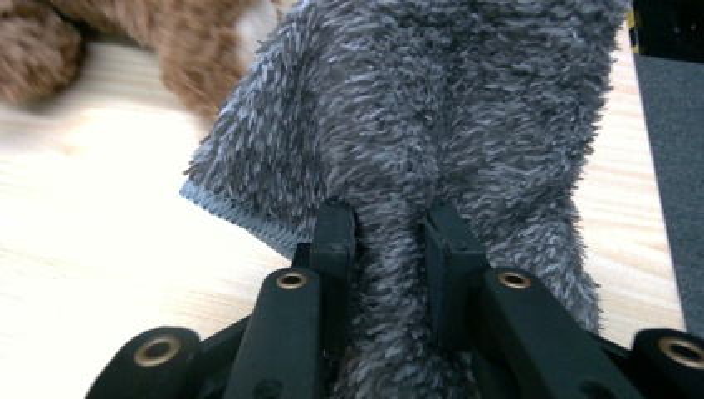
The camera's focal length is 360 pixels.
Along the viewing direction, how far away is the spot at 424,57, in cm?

9.3

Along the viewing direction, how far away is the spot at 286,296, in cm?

6.6

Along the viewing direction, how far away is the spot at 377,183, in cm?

9.1

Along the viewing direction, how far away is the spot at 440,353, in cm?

8.4

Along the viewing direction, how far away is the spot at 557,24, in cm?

9.0

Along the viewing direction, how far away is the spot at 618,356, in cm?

6.2

